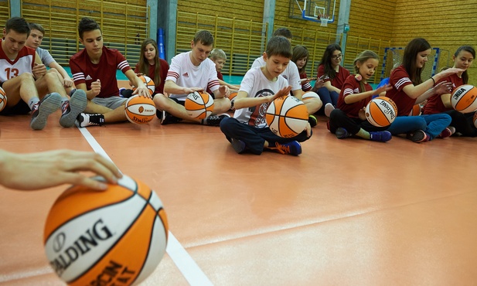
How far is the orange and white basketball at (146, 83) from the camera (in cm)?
500.0
